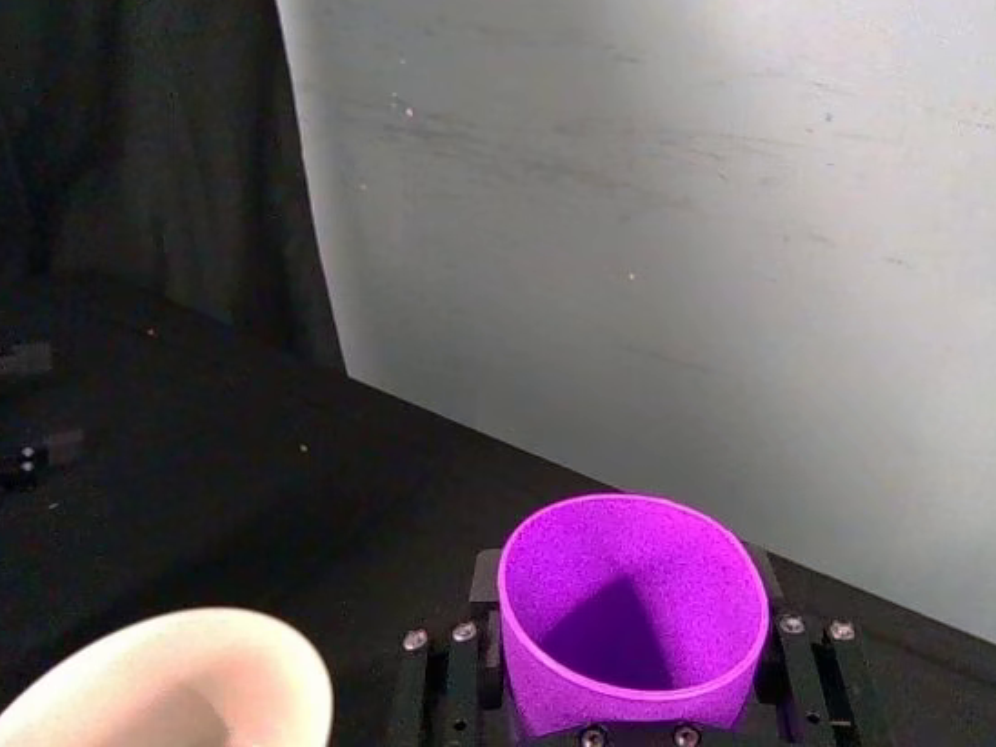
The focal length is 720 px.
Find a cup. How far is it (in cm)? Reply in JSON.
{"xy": [206, 675], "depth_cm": 33.8}
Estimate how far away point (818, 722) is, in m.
0.120
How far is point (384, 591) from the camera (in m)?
0.455
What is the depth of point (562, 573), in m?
0.157
